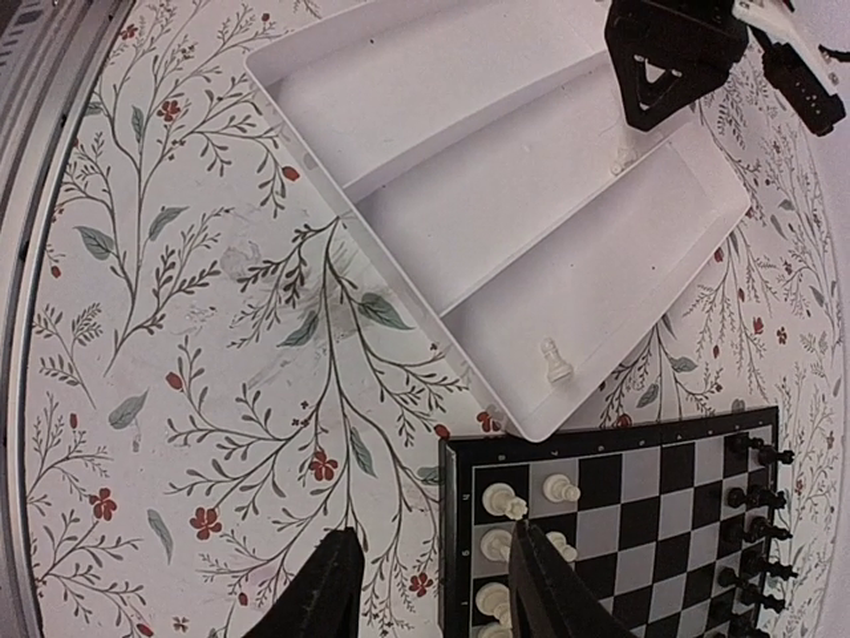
how much further does the gripper need to advance to be level with the white chessman at column 559, row 371
Use cm. Answer in a sentence. Answer: For the fingertips to be even with the white chessman at column 559, row 371, the arm must advance 15.0 centimetres.
How does the arm need to move the fingertips, in the gripper frame, to reach the white compartmented rectangular plastic tray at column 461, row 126 in cm? Answer in a sentence. Answer: Measured from the fingertips in the gripper frame, the white compartmented rectangular plastic tray lies 2.1 centimetres right, 8.1 centimetres up and 22.4 centimetres forward.
My fingers vs the board at column 651, row 517: how far apart, left to right in cm? Answer in a sentence. Answer: The side-to-side move that centers the gripper on the board at column 651, row 517 is 14.1 centimetres right.
does the gripper need to shift right to line up with the white pawn at column 500, row 499 Answer: Yes
Project the fingertip-to-white pawn at column 500, row 499 vector onto the approach axis: how long is it in cm? Answer in a sentence. Answer: The forward offset of the white pawn at column 500, row 499 from the gripper's fingertips along the gripper's pointing direction is 9.3 centimetres.
Which way, and how far, should the hand shift sideways to be centered on the white chessman at column 559, row 371 in cm? Answer in a sentence. Answer: The left/right gap between the gripper fingers and the white chessman at column 559, row 371 measures 7.5 centimetres right.
